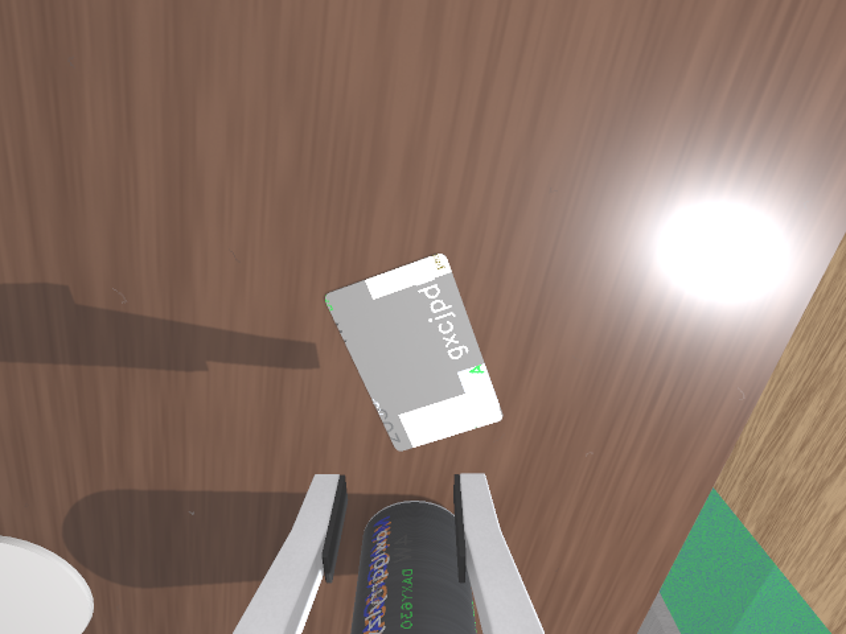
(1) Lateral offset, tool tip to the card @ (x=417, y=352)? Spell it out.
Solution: right: four millimetres
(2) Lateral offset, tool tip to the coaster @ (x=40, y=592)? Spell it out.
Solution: left: two hundred millimetres
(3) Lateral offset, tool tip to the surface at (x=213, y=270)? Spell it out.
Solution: left: seventy-nine millimetres
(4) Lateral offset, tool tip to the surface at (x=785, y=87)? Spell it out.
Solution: right: one hundred thirty-eight millimetres
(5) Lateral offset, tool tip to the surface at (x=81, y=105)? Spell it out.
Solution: left: one hundred sixteen millimetres
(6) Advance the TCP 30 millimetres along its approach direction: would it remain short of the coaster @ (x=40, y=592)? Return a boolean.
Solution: true
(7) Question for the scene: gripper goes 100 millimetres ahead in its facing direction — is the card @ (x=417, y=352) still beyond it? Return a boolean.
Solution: false
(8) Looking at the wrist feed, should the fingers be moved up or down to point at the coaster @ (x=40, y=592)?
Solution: down
